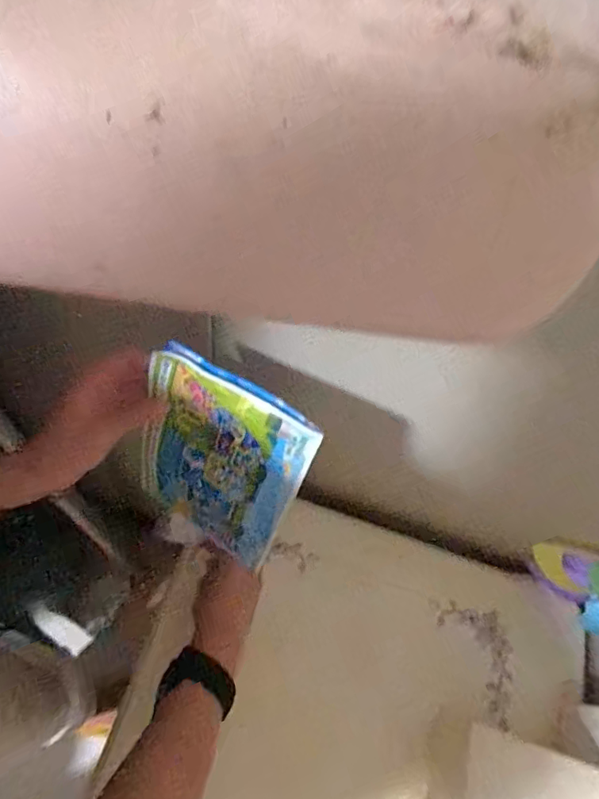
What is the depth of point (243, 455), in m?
0.42
